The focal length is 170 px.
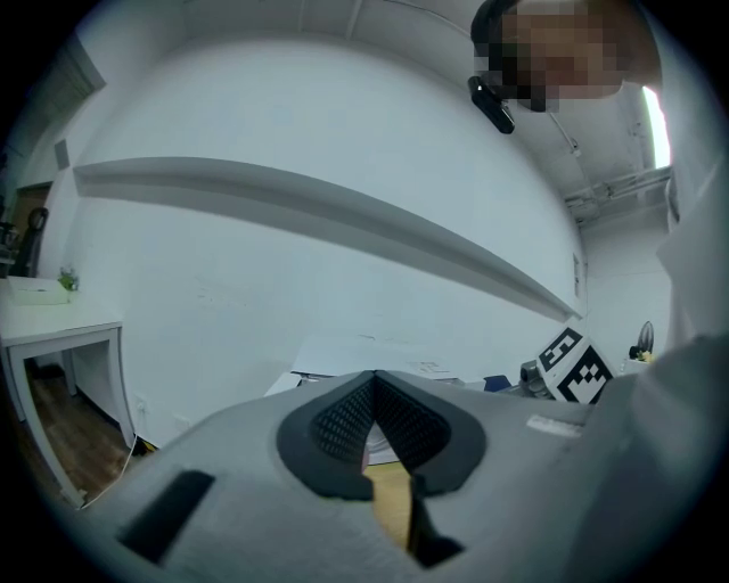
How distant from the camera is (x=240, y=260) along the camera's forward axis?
574 mm

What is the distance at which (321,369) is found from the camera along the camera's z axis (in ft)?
0.950

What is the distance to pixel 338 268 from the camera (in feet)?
2.242

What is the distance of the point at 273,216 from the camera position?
61.8 cm

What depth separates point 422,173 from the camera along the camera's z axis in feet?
2.077

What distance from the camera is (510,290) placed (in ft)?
3.326

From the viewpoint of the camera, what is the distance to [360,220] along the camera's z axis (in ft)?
2.362

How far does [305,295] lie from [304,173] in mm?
440

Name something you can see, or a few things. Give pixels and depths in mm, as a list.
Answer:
- wall [285,285]: 620 mm

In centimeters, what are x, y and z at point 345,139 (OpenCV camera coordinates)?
(-8.3, -59.3, 54.3)

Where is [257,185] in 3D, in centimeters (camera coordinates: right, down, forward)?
(-45.0, -43.7, 57.6)

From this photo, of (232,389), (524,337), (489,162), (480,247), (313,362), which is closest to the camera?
(313,362)

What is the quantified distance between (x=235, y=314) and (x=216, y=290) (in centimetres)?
12.1

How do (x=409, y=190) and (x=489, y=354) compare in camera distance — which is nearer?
(x=409, y=190)

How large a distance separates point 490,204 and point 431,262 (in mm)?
489

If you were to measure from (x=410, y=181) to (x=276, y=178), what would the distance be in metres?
0.519

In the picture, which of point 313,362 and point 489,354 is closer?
point 313,362

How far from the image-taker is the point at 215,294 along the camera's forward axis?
0.538m
